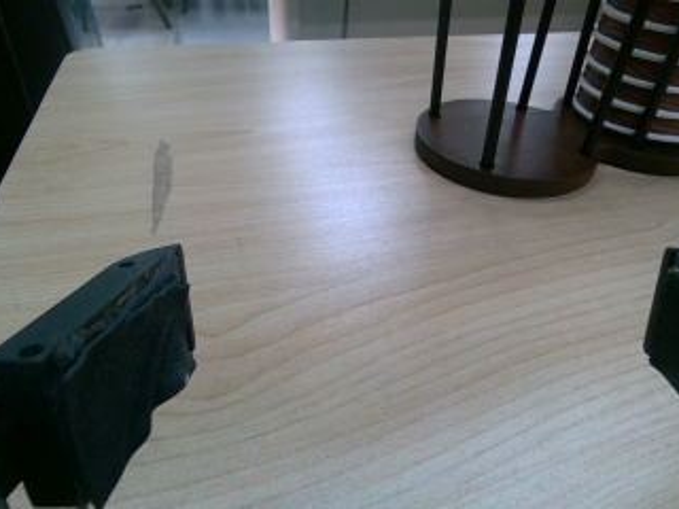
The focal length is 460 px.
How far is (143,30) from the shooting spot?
2772 mm

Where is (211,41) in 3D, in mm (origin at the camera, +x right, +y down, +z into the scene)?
(-720, -1208, 2654)

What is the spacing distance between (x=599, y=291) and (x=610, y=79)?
127mm

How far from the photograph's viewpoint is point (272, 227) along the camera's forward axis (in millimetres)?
213

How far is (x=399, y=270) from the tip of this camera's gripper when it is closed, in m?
0.079

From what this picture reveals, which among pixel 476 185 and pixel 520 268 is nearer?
pixel 520 268

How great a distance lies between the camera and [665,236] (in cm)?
21.2

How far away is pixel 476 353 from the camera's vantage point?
158mm

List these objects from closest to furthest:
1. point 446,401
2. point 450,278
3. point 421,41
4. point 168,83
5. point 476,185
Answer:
point 446,401 → point 450,278 → point 476,185 → point 168,83 → point 421,41

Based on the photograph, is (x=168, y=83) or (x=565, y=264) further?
(x=168, y=83)

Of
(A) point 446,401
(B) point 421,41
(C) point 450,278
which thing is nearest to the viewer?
(A) point 446,401

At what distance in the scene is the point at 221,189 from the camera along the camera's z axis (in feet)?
0.782

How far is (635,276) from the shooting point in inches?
7.45

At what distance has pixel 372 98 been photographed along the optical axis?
0.339 metres

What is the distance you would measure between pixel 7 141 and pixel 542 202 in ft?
4.235

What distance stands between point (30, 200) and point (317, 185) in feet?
0.447

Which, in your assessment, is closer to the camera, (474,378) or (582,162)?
(474,378)

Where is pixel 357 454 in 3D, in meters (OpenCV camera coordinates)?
(0.005, 0.057, 0.130)

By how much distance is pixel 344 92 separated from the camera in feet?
1.140

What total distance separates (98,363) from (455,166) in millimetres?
213

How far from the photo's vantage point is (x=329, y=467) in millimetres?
127

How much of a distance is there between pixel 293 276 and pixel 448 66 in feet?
0.989

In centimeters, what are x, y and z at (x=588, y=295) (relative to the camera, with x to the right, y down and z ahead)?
(10.1, 1.7, 18.0)

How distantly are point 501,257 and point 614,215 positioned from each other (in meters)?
0.077

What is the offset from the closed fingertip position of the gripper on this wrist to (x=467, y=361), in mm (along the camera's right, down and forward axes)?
(26, 29, 42)

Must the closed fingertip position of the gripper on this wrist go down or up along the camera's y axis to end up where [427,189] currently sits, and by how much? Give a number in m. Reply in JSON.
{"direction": "up", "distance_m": 0.042}

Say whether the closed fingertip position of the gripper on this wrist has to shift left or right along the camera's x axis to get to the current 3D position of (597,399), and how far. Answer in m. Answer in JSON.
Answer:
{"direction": "right", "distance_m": 0.066}
